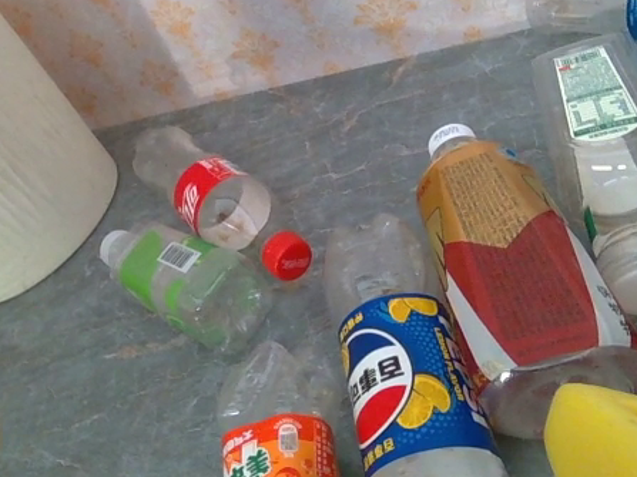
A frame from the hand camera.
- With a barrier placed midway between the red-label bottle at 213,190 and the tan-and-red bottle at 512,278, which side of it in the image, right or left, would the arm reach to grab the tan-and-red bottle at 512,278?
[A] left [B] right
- B
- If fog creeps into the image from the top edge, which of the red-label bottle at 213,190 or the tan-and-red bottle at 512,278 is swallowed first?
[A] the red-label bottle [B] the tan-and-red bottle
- A
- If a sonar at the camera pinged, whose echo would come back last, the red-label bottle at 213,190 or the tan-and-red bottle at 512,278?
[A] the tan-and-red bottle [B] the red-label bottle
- B
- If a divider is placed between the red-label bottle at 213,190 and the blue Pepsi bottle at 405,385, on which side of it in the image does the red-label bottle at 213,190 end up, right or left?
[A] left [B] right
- A
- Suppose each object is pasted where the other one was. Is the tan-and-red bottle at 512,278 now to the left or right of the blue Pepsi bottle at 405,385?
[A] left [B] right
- A
